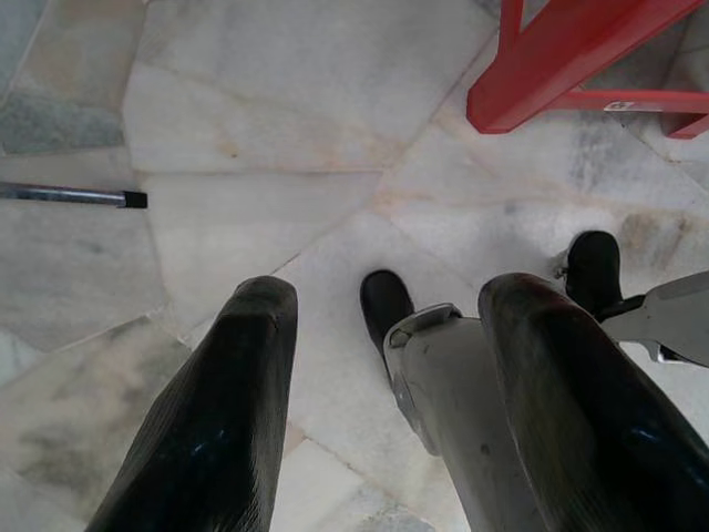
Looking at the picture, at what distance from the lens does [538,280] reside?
93 millimetres

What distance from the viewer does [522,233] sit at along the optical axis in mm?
647

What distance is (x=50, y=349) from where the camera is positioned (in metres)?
0.634

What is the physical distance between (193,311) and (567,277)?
54.1 centimetres

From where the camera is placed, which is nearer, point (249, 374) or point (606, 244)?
point (249, 374)

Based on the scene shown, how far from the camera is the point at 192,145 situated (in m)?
0.624

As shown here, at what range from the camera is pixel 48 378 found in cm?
63.7

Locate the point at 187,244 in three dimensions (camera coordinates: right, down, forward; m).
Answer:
(-0.240, -0.028, 0.631)

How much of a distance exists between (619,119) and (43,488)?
97.8 cm

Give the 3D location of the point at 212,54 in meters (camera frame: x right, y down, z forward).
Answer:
(-0.202, -0.287, 0.618)

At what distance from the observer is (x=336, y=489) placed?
657 mm

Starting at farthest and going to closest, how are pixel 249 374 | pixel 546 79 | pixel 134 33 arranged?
pixel 134 33, pixel 546 79, pixel 249 374

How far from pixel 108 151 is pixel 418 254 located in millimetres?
453

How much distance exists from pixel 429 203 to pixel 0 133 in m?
0.596

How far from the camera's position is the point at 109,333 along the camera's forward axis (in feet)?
2.081

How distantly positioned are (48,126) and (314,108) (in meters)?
0.364

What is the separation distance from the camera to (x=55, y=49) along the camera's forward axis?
61.0cm

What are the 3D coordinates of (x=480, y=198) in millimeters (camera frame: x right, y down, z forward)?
(171, -93, 642)

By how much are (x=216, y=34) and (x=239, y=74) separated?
62 millimetres

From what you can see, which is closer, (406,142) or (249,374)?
(249,374)

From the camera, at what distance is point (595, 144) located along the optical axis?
2.096 feet

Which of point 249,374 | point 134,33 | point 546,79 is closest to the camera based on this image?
point 249,374
